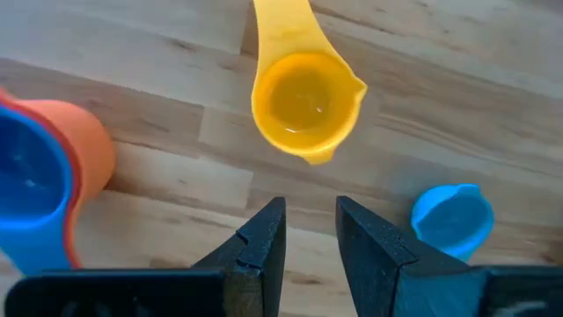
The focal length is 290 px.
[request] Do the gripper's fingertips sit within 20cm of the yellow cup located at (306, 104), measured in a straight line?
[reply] Yes
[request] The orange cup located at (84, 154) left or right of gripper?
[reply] Left
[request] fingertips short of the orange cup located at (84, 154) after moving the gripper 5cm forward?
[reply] Yes
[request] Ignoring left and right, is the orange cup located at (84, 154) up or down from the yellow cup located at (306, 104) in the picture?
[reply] Down
